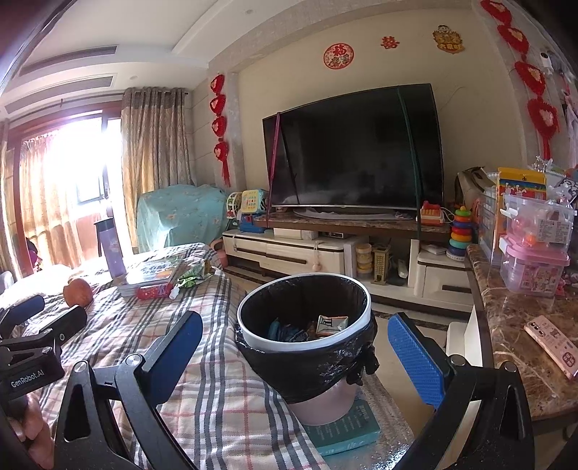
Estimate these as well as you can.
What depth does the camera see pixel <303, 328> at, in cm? 41.9 cm
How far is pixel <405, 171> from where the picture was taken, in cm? 100.2 cm
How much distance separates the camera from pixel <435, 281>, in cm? 88.4 cm
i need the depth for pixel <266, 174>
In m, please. 1.897 m
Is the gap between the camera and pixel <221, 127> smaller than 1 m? nope
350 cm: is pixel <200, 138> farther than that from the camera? nope
